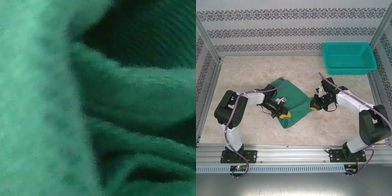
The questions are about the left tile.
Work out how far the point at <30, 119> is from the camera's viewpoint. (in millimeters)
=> Approximately 62 millimeters.
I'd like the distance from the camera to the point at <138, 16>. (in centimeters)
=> That's 11.9 centimeters.
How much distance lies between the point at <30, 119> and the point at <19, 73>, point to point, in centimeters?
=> Roughly 0.8 centimeters in a straight line.
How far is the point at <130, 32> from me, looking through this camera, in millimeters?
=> It's about 122 millimeters away.
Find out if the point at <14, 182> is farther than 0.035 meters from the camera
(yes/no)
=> yes
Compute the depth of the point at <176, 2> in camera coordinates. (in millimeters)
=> 113 millimeters.
